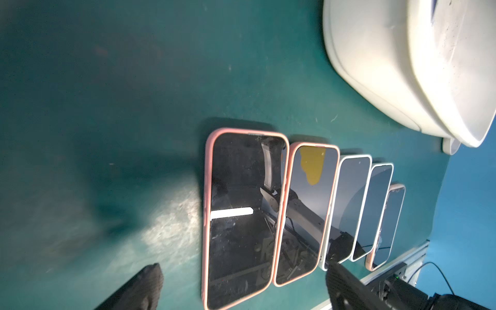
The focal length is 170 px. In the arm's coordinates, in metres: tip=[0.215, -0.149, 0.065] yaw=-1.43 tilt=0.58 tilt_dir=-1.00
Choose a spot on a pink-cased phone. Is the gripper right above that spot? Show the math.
Pink-cased phone: at (223, 130)
Going straight down, the gripper lands at: (213, 224)
Gap right in the image ≈ 0.010 m
Gap up in the image ≈ 0.066 m
Image right, in the arm's axes = (cos(yaw), sin(yaw)) = (cos(-1.43), sin(-1.43)) = (0.140, -0.990)
Image up, in the arm's axes = (-sin(yaw), cos(yaw)) = (0.990, 0.140)
Move = gap right * image right + gap up * image up = 0.010 * (0.140, -0.990) + 0.066 * (0.990, 0.140) = (0.067, -0.001) m
Target = tip + move = (0.215, -0.149) + (0.067, -0.001) = (0.282, -0.150) m
Length of the move = sqrt(0.067^2 + (-0.001)^2) = 0.067 m
Lined up (within 0.02 m)? 0.067 >= 0.02, so no
